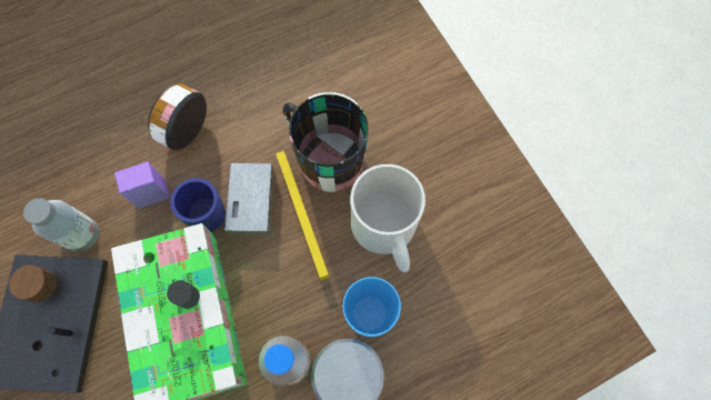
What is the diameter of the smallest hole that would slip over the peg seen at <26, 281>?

41 mm

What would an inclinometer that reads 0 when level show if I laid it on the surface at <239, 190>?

0 degrees

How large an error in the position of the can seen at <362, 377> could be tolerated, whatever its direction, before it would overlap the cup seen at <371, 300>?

8 mm

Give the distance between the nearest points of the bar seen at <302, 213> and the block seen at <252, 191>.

10 mm

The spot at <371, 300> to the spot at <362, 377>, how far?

99 mm

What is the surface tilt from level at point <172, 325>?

0 degrees

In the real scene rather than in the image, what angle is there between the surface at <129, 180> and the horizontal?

0 degrees

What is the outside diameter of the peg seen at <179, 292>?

27 mm

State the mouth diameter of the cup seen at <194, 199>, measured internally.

49 mm

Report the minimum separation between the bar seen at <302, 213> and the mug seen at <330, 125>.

13 mm

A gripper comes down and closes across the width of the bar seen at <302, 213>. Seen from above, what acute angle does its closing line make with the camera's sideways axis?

21 degrees

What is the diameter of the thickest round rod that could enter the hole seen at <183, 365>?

37 mm

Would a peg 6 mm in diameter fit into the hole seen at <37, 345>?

yes

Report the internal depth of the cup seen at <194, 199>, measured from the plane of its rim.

54 mm

